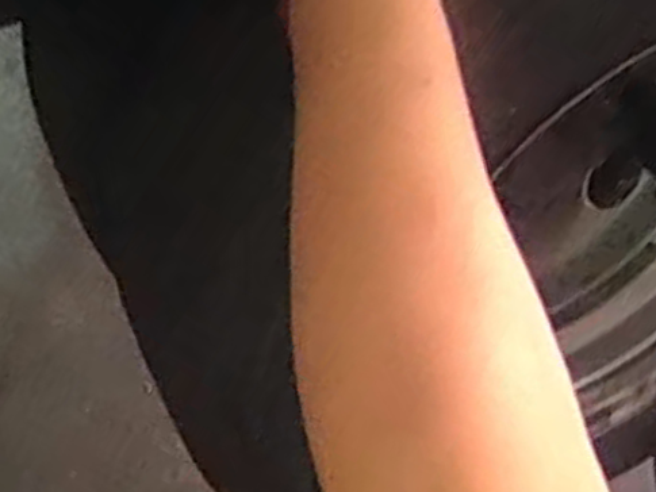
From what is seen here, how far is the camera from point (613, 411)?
30.94 inches

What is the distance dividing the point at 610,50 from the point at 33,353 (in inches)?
36.47

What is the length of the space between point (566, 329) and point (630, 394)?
0.077m

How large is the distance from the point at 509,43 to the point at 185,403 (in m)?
0.282

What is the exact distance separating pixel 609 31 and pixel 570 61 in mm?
23

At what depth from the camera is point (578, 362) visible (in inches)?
32.62

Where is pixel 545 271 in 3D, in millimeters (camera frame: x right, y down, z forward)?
(188, 22, 833)

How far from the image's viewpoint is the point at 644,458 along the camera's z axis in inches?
33.04

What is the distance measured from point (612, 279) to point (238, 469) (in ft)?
1.288

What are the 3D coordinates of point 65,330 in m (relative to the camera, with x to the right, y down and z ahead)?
(-0.328, 0.106, 1.213)

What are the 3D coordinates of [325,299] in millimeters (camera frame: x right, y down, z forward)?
(-1, 17, 302)

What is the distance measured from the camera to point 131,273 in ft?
1.975

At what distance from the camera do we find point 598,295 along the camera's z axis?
0.825 m

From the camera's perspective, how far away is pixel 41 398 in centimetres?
119.4

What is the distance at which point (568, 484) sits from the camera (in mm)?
271

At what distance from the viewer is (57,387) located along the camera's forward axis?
3.918 ft

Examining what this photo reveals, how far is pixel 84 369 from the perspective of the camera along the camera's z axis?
1191 millimetres
